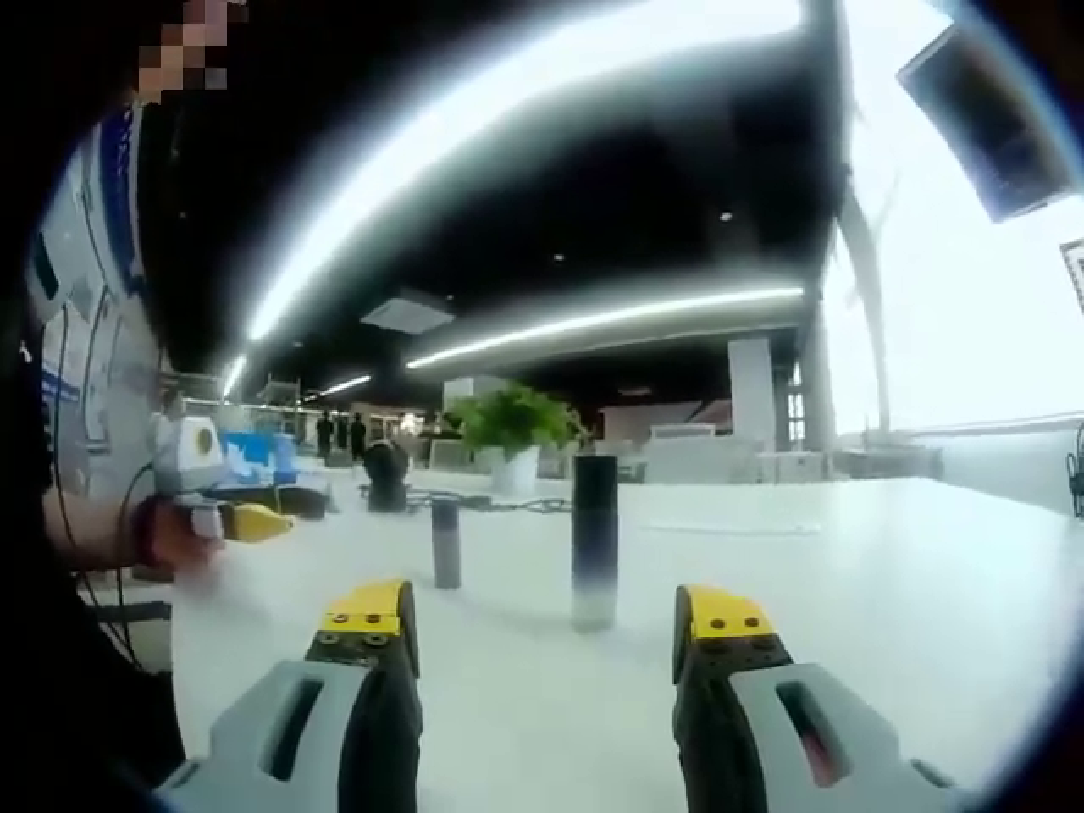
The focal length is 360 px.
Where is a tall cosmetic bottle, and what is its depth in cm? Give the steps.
Position in the image: (595, 539)
Edge pixels: (571, 542), (617, 542)
Apparent size = 617 - 571 = 46 px
Actual size ≈ 3.0 cm
Depth = focal length × actual size / apparent size = 360 × 3.0 / 46 = 23.5 cm
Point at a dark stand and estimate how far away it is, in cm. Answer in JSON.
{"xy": [387, 475], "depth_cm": 62.3}
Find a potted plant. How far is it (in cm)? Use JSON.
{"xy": [517, 424], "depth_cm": 94.4}
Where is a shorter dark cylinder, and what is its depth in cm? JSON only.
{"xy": [446, 542], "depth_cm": 28.7}
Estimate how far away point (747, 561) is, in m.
0.323
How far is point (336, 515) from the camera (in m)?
0.532
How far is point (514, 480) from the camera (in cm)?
98.7
